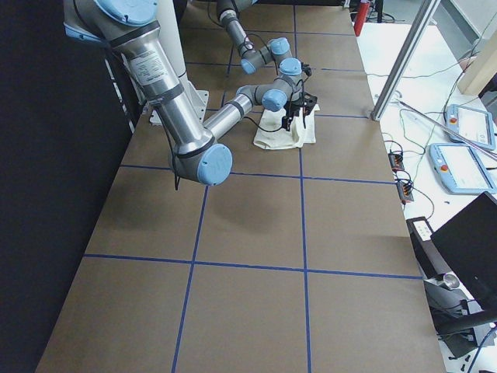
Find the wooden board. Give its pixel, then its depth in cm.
(481, 69), 159.4 cm
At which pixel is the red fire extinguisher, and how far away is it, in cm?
(363, 11), 196.4 cm
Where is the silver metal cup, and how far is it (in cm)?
(450, 280), 106.5 cm
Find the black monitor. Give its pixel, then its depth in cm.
(468, 241), 86.6 cm
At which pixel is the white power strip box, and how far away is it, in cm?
(424, 231), 112.9 cm
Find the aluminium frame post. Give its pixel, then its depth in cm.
(401, 58), 116.6 cm
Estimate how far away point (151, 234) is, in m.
1.083
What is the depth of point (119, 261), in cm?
102.0
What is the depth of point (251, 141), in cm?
135.6
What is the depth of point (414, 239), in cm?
108.7
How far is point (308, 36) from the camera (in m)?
1.890
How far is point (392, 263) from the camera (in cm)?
102.1
